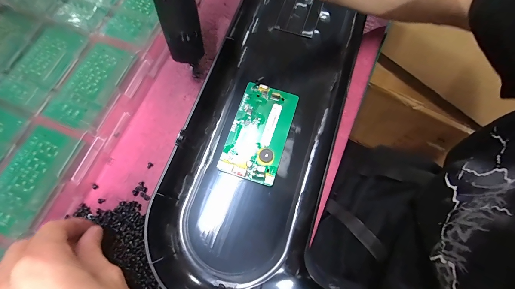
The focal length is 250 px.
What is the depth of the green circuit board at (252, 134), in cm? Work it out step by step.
Edge pixels: (273, 88), (243, 178)
Actual size ≈ 10.3 cm
Apparent size = sqrt((273 - 243)^2 + (178 - 88)^2) = 95 px
Distance from the camera = focal length * actual size / apparent size = 250 * 10.3 / 95 = 27.1 cm
